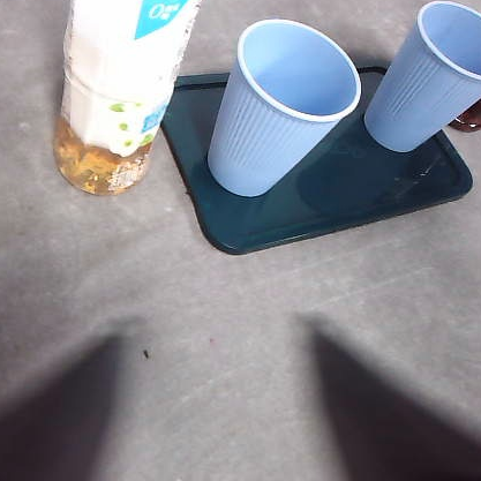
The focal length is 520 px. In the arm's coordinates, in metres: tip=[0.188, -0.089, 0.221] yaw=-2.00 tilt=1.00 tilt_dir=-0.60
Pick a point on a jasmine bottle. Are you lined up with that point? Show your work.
Jasmine bottle: pixel (125, 54)
Spot straight below the gripper: (126, 475)
Offset right in the picture ≈ -0.034 m
Offset up in the picture ≈ 0.163 m
Picture right, in the arm's axes = (cos(yaw), sin(yaw)) = (cos(-2.00), sin(-2.00)) = (-0.416, -0.909)
Picture up, in the arm's axes = (-sin(yaw), cos(yaw)) = (0.909, -0.416)
Move = offset right × picture right + offset up × picture up = -0.034 × (-0.416, -0.909) + 0.163 × (0.909, -0.416) = (0.162, -0.037) m
Target = tip + move = (0.188, -0.089) + (0.162, -0.037) = (0.350, -0.126) m
Distance to move = √(0.162² + (-0.037)²) = 0.166 m
Lined up (within 0.02 m)? 0.166 ≥ 0.02, so no
